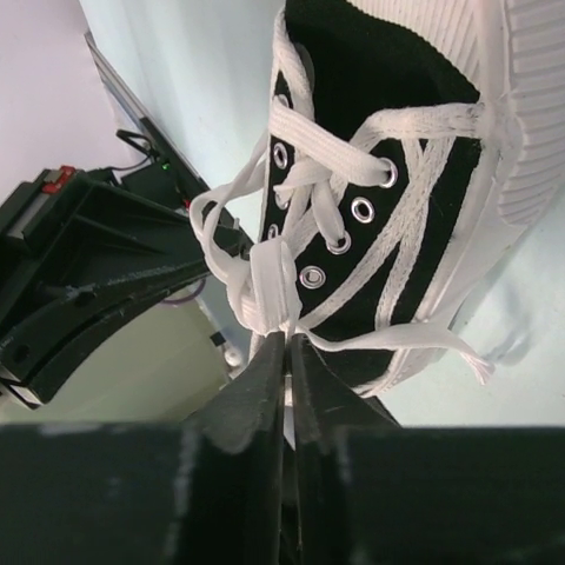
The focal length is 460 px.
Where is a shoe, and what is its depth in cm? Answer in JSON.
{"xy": [432, 120], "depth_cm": 11.1}
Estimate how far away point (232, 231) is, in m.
0.237
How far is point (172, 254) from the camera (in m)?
0.226
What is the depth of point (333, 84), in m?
0.133
